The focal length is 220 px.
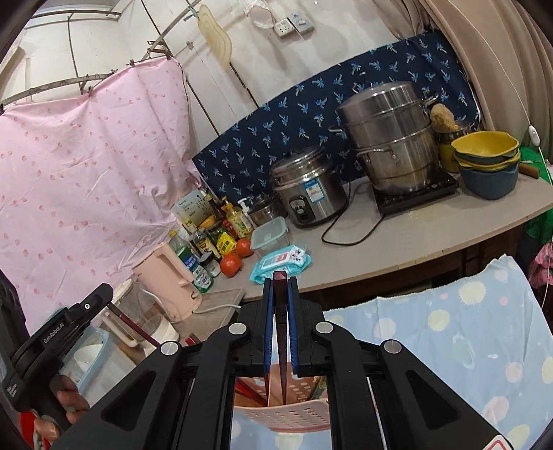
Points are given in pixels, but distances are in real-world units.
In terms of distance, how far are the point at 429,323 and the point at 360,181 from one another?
0.803 metres

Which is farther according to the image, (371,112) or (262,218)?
(262,218)

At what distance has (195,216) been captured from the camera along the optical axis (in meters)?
1.080

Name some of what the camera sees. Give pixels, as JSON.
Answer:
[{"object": "pale blue spotted cloth", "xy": [457, 340]}]

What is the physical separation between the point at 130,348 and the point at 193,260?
1.412 ft

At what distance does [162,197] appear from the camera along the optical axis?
3.174 feet

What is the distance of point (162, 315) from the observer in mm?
604

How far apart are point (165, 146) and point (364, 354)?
1134mm

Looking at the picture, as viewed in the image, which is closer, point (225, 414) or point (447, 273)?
point (225, 414)

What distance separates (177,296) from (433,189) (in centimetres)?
85.3

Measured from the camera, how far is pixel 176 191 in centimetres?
105.7

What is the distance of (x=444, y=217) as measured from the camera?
462 mm

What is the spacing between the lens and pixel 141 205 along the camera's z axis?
0.835 m

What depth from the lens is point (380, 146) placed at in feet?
1.707

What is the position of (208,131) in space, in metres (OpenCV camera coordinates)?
(-0.392, -0.539, 1.146)

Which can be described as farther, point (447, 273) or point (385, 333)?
point (447, 273)

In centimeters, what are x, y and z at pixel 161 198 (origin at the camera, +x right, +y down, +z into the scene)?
(-55.7, -13.3, 96.5)

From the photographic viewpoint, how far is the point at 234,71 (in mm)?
932
